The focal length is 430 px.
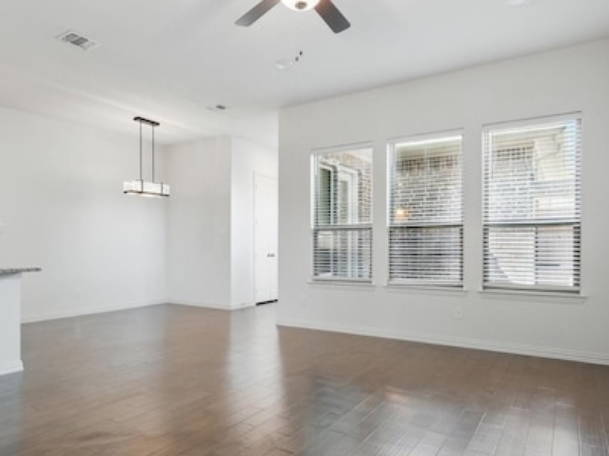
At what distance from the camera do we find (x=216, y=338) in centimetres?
526

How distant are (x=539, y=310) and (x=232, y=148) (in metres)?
5.50

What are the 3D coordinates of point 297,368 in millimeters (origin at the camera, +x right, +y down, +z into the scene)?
(-69, 1329, 3991)

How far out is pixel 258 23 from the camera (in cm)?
389

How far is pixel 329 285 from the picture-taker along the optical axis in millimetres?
5807

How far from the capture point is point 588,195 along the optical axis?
4.30m

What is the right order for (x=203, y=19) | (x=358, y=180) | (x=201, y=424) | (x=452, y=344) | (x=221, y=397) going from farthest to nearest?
(x=358, y=180) → (x=452, y=344) → (x=203, y=19) → (x=221, y=397) → (x=201, y=424)

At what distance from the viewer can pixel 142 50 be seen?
14.4 ft

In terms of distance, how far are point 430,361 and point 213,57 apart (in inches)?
151

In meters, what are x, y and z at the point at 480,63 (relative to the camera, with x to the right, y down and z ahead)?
(1.89, -1.78, 4.82)

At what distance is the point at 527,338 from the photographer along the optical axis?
4549 millimetres

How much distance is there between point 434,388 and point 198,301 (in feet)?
18.1

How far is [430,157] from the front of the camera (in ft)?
17.2

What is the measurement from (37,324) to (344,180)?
193 inches

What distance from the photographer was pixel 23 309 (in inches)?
243

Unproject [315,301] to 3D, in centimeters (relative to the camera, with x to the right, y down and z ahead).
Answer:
(15, 102, 589)

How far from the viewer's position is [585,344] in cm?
427

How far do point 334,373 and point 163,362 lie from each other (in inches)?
66.5

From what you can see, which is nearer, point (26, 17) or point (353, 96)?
point (26, 17)

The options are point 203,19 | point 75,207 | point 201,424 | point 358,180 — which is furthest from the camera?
point 75,207

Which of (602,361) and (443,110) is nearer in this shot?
(602,361)

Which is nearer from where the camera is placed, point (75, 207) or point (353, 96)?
point (353, 96)

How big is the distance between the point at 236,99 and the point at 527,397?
4795mm
